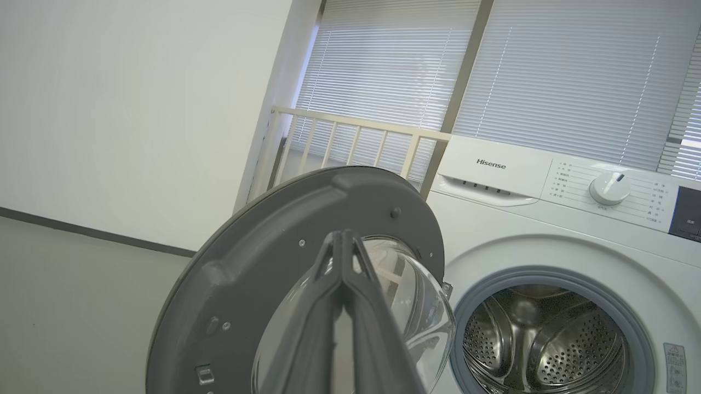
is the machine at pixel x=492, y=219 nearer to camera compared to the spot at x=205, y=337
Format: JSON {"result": false}
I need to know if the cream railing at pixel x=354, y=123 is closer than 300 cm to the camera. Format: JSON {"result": true}
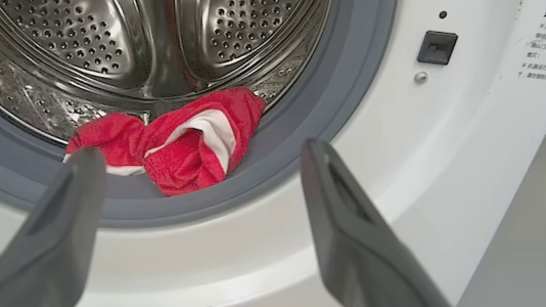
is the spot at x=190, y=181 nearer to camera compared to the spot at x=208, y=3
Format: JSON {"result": true}
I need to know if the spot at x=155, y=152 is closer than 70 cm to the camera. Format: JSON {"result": true}
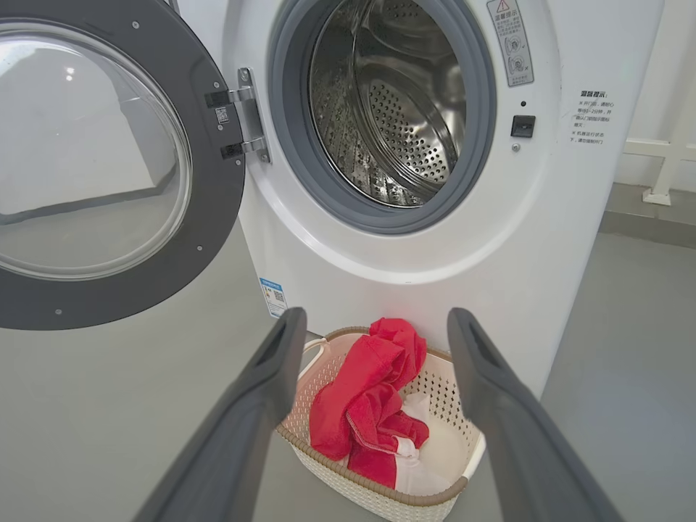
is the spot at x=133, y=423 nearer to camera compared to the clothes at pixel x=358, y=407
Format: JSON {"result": false}
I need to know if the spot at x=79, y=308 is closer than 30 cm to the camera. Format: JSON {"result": false}
